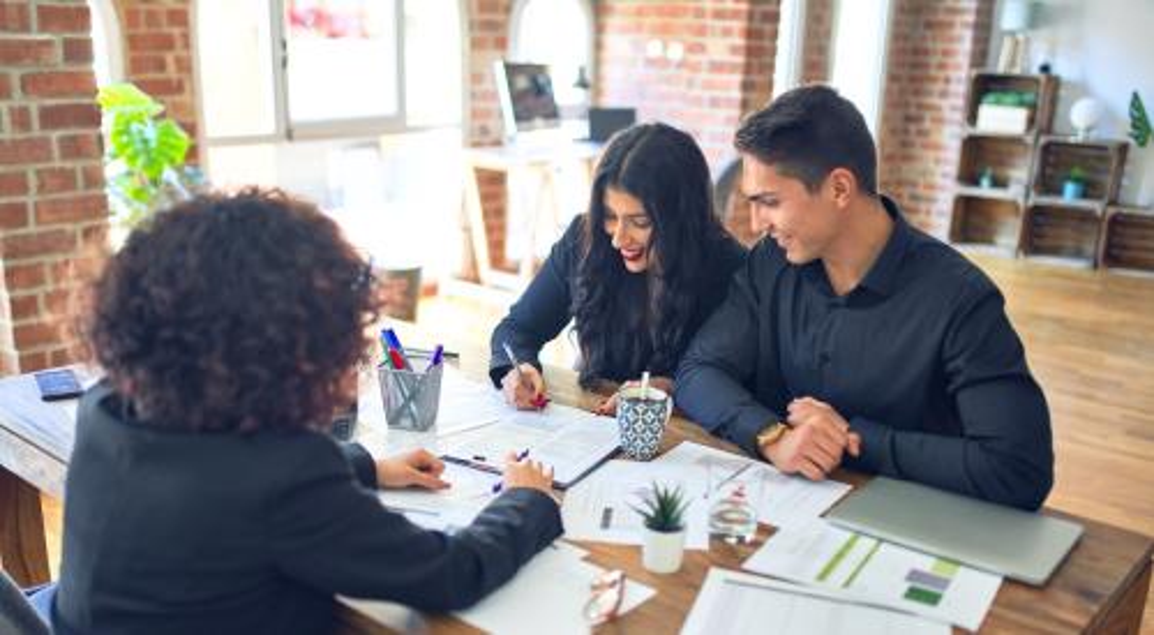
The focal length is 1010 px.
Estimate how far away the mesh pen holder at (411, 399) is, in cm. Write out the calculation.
Endpoints: (411, 357), (411, 431)
True size ~ 11.6 cm
Size in pixels = 431 - 357 = 74 px
Distance from the camera = focal length * true size / size in pixels = 1010 * 11.6 / 74 = 158.3 cm
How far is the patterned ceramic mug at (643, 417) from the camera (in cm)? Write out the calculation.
Endpoints: (637, 382), (637, 460)
True size ~ 11.5 cm
Size in pixels = 460 - 382 = 78 px
Distance from the camera = focal length * true size / size in pixels = 1010 * 11.5 / 78 = 148.9 cm
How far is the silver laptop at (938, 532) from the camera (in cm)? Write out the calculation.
Endpoints: (840, 499), (1067, 556)
True size ~ 30.2 cm
Size in pixels = sqrt((1067 - 840)**2 + (556 - 499)**2) = 234 px
Distance from the camera = focal length * true size / size in pixels = 1010 * 30.2 / 234 = 130.4 cm
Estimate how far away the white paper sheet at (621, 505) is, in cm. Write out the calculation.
Endpoints: (563, 497), (709, 507)
True size ~ 19.5 cm
Size in pixels = sqrt((709 - 563)**2 + (507 - 497)**2) = 146 px
Distance from the camera = focal length * true size / size in pixels = 1010 * 19.5 / 146 = 134.9 cm
